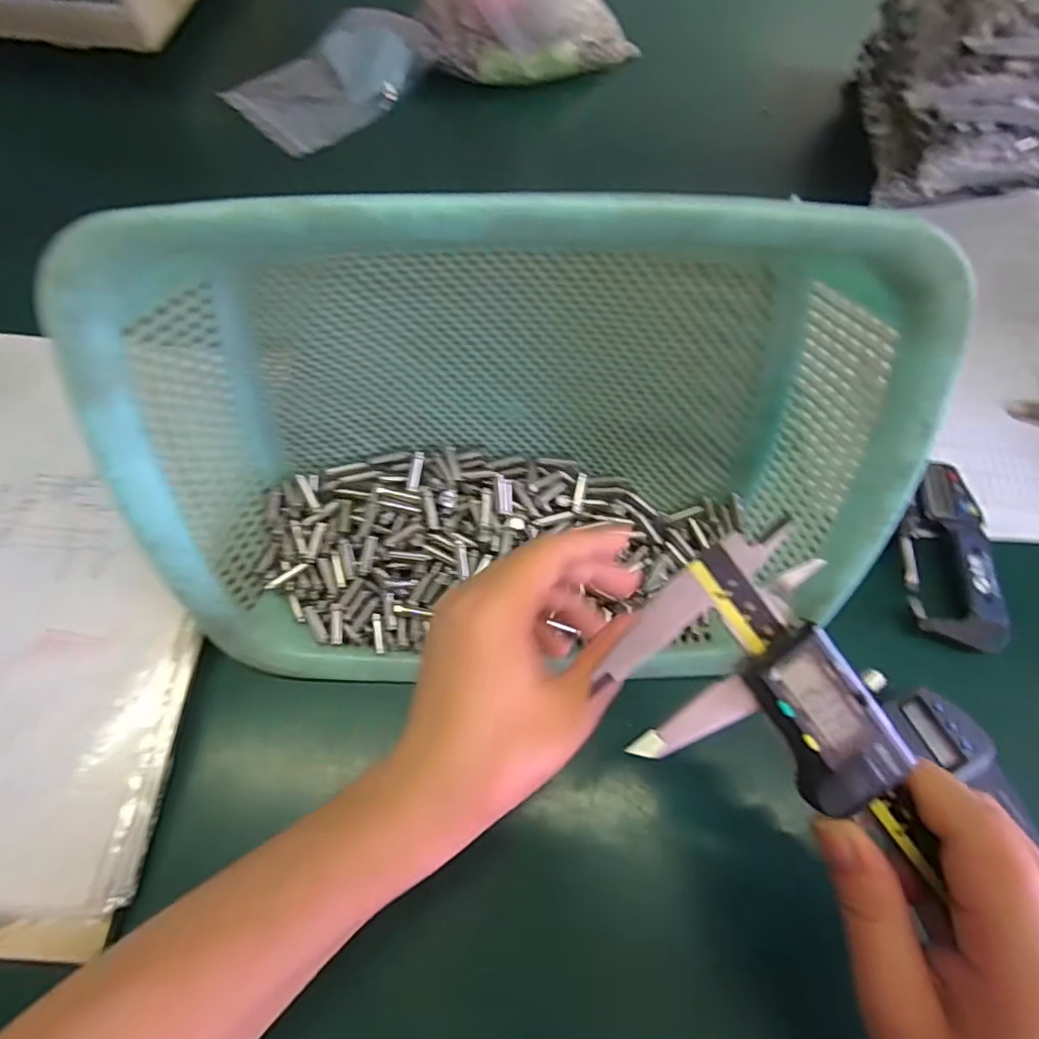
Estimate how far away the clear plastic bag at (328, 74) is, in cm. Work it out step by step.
Opposite edges: (259, 131), (422, 24)
True size: about 18.0 cm
Size in the image = sqrt((422 - 259)^2 + (131 - 24)^2) = 195 px
Focal length: about 590 px
Depth = focal length * true size / size in the image = 590 * 18.0 / 195 = 54.5 cm
